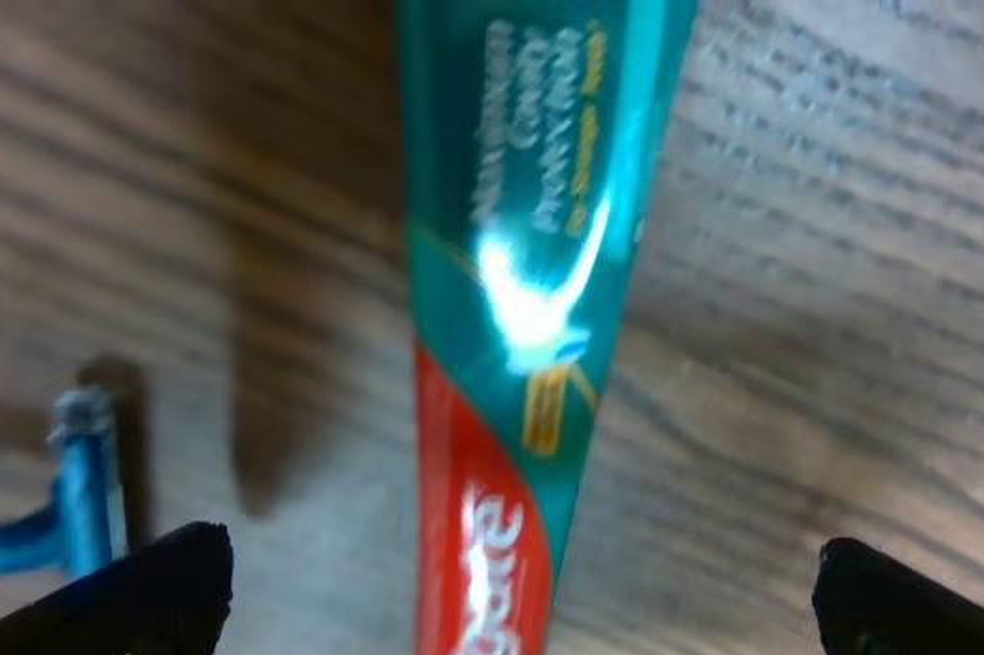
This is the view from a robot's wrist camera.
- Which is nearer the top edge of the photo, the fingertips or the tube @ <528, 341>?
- the tube @ <528, 341>
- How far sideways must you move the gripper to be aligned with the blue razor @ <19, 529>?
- 2.9 inches to the left
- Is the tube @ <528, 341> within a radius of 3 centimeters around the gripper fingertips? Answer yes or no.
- no
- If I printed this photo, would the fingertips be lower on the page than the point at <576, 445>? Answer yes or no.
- yes
